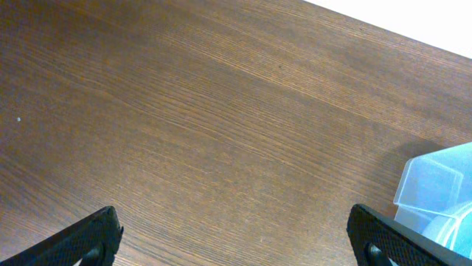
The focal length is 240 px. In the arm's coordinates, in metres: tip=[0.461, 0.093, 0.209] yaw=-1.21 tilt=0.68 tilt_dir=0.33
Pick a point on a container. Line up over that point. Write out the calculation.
Container: at (433, 196)
Going straight down, the gripper lands at: (231, 198)
Error right in the picture ~ 0.259 m
Error up in the picture ~ 0.005 m
Picture right, in the arm's axes = (cos(yaw), sin(yaw)) = (cos(-1.21), sin(-1.21)) = (0.353, -0.936)
Picture up, in the arm's axes = (-sin(yaw), cos(yaw)) = (0.936, 0.353)
Move = error right * picture right + error up * picture up = 0.259 * (0.353, -0.936) + 0.005 * (0.936, 0.353) = (0.096, -0.241) m
Goal = tip + move = (0.461, 0.093) + (0.096, -0.241) = (0.557, -0.148) m
Length of the move = sqrt(0.096**2 + (-0.241)**2) = 0.259 m
Lined up already (within 0.02 m)? 0.259 >= 0.02, so no
